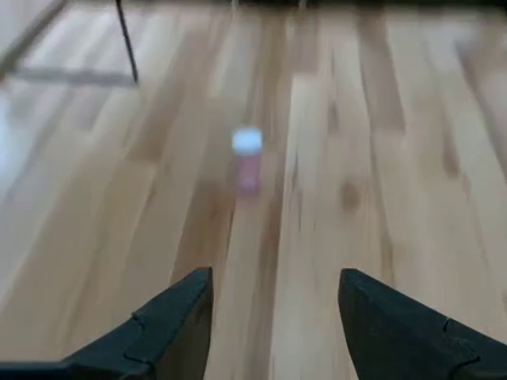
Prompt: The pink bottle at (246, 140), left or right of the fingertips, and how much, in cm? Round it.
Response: Left by 1cm.

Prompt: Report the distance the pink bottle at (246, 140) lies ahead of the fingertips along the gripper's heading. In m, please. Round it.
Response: Approx. 0.24m.

